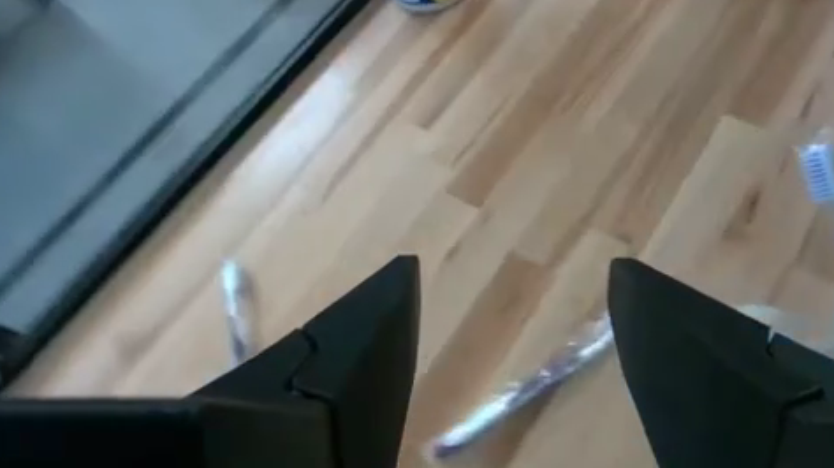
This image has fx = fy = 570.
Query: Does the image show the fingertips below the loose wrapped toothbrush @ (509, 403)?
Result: No.
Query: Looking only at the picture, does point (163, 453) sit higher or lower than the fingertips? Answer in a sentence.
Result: In the picture, point (163, 453) appears lower than the fingertips.
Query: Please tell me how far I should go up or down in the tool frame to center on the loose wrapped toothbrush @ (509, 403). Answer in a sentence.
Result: In the gripper frame, the loose wrapped toothbrush @ (509, 403)'s up/down displacement from the approach line is 219 mm down.
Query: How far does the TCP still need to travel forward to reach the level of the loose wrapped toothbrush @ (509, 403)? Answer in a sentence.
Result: Counting only the direction the gripper points, the loose wrapped toothbrush @ (509, 403) is ahead of the jaw tips by 221 mm.
